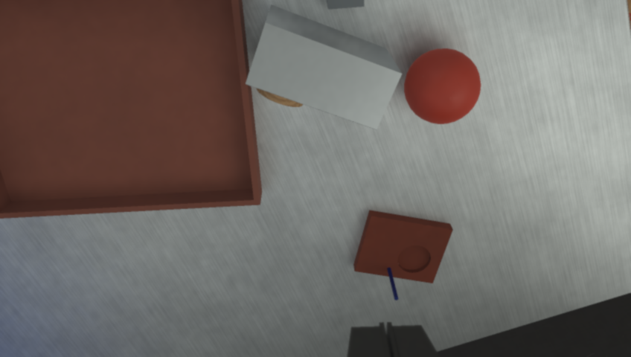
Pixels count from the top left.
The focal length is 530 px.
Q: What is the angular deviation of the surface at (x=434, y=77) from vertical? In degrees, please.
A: 51 deg.
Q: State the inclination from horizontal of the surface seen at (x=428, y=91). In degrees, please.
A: 36 deg.
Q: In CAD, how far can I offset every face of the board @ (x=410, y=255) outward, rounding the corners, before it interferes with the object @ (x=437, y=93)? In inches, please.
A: 4.8 inches.
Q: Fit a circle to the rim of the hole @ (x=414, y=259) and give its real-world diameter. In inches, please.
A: 1.4 inches.
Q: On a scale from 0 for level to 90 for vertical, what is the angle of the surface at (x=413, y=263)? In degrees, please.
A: 0 deg.
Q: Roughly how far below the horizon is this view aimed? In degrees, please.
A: 63 deg.
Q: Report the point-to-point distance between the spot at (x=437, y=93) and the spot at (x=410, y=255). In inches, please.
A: 8.3 inches.
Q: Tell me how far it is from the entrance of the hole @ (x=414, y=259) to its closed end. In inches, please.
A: 0.2 inches.
